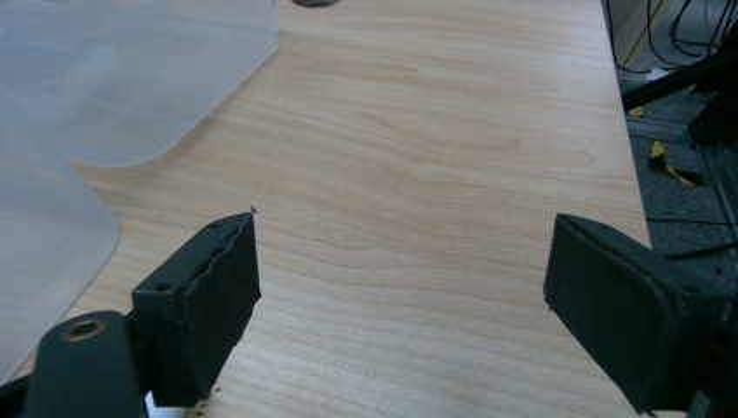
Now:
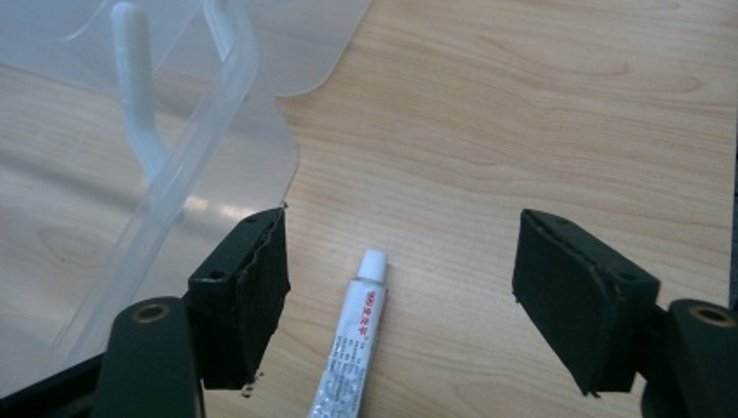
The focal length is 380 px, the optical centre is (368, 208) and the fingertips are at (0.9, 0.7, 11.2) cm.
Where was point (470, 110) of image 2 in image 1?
[343, 186]
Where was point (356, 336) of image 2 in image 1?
out of view
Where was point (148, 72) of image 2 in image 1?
out of view
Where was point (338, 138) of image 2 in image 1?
[175, 220]
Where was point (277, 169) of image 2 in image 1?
[82, 259]
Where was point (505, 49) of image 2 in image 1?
[387, 125]
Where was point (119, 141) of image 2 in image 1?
out of view
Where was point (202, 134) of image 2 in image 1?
out of view
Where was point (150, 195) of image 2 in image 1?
out of view
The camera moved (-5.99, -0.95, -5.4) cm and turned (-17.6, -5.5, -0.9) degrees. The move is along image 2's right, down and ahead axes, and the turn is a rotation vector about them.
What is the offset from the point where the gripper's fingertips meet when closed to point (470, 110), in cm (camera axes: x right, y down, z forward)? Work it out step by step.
Match in image 1: (343, 186)
Lens distortion: small
Without the rotation = (343, 186) rotated by (17.6, 5.5, 0.9) degrees = (381, 63)
Disparity in x = 381 − 470 = -89 px
Pixels from centre = 381 − 368 = 13 px
Depth = (focal length × move right − pixels from centre × move ahead) / disparity = (380 × (-5.99) − 13 × (-5.4)) / (-89) = (-2276.2 − (-70.2)) / (-89) = -2206 / (-89) = 24.8 cm
Right of the camera = (x − centre x) × depth / focal length = (470 − 368) × 24.8 / 380 = 6.7 cm
Down from the camera = (y − centre y) × depth / focal length = (110 − 208) × 24.8 / 380 = -6.4 cm
From the fingertips = (right, down, depth) − fingertips = (6.7, -6.4, 24.8) − (0.9, 0.7, 11.2) = (5.8, -7.1, 13.6) cm
Is that point where the fingertips would close? no
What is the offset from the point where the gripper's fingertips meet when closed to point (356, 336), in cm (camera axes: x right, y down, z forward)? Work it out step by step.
Match in image 1: out of view, so can't triangulate
Estimated depth ≈ 18.9 cm
Right of the camera = (x − centre x) × depth / focal length = (356 − 368) × 18.9 / 380 = -0.6 cm
Down from the camera = (y − centre y) × depth / focal length = (336 − 208) × 18.9 / 380 = 6.4 cm
From the fingertips = (right, down, depth) − fingertips = (-0.6, 6.4, 18.9) − (0.9, 0.7, 11.2) = (-1.5, 5.7, 7.7) cm
Is that point where the fingertips would close? no
